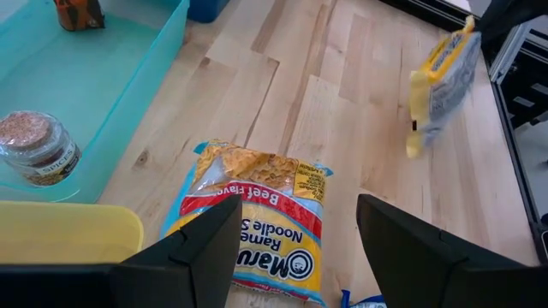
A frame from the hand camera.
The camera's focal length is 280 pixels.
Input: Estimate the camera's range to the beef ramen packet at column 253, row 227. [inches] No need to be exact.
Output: ~8 in
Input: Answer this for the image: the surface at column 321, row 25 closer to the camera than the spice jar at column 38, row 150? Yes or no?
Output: no
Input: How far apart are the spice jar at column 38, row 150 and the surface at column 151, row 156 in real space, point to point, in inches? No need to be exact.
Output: ~3 in
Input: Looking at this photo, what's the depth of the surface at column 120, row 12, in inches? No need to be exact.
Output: ~13 in
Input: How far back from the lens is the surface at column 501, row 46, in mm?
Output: ~514 mm
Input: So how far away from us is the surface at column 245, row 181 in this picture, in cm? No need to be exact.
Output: ~21 cm
